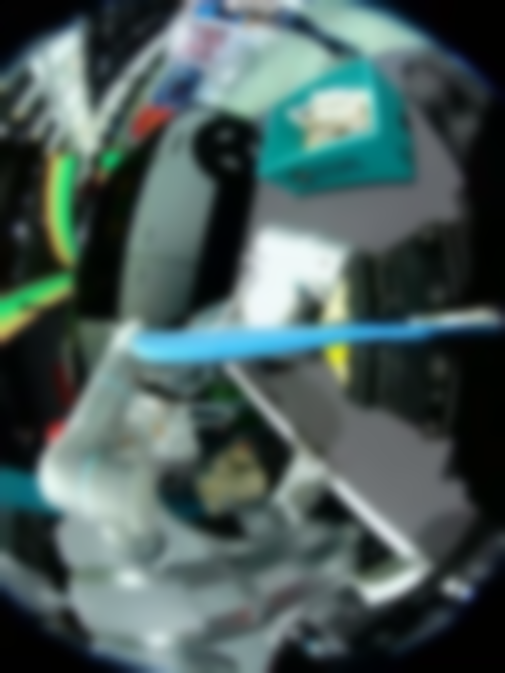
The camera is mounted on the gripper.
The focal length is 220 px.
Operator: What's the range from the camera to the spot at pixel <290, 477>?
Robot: 810 mm.
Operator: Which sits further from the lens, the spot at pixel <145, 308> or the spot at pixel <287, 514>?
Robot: The spot at pixel <145, 308>.
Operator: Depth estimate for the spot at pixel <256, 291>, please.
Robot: 372 mm.
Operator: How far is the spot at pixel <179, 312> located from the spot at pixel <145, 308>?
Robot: 400 mm.
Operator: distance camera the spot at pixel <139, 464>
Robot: 265 mm.
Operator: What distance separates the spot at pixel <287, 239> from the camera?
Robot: 355 mm.
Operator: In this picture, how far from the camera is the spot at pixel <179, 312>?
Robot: 2519 mm.
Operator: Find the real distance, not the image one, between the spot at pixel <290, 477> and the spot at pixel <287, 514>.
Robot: 231 mm.
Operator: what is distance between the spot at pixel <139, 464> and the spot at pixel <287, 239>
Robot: 435 mm.
